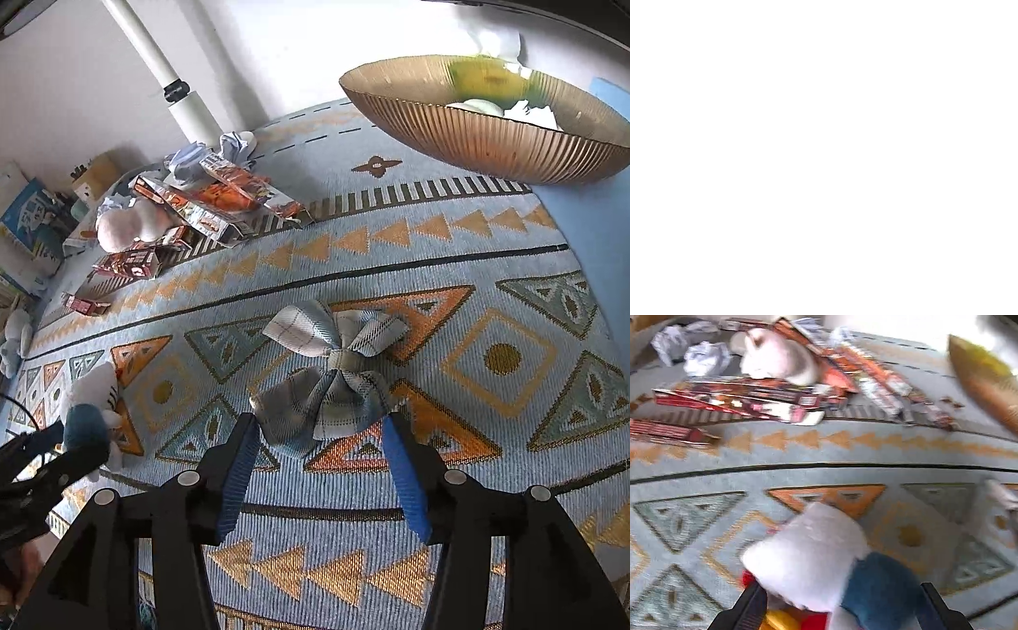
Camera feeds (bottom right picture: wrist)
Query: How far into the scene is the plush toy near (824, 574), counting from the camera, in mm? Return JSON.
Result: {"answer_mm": 95}
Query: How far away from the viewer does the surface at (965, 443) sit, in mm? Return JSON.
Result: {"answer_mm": 249}
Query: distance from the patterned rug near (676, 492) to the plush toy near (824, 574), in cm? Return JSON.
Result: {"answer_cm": 12.1}
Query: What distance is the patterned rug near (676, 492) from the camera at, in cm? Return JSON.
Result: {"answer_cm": 15.3}
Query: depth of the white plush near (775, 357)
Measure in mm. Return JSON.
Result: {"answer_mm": 177}
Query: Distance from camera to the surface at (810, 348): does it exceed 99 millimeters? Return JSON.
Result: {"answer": true}
